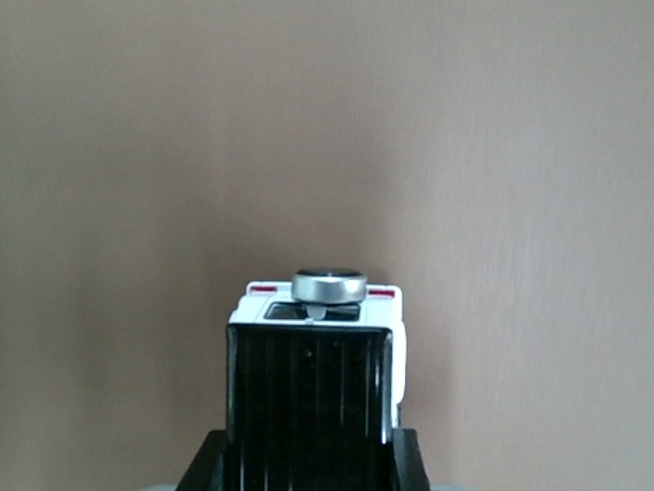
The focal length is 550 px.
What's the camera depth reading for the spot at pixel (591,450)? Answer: About 178 mm.
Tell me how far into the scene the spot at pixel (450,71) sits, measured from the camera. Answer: That's 175 mm.
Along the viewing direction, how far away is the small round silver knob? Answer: Depth: 141 mm.
